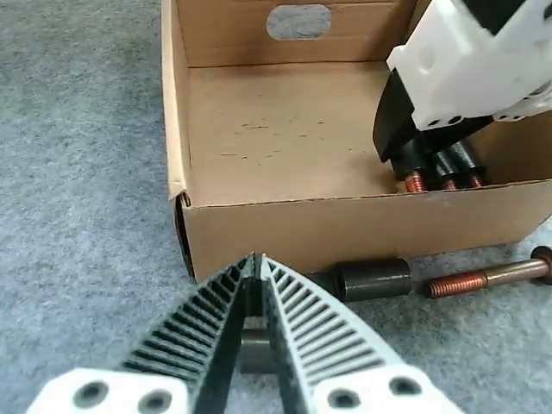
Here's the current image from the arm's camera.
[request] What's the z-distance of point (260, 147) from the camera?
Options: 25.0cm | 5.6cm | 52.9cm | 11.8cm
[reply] 25.0cm
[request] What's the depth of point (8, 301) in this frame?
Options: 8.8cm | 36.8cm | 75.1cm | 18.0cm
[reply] 18.0cm
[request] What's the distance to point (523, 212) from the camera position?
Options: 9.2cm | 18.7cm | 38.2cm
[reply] 18.7cm
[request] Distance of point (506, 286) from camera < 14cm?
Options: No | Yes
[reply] No
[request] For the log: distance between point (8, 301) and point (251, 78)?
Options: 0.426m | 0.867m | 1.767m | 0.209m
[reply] 0.209m
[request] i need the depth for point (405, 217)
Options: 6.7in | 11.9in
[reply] 6.7in
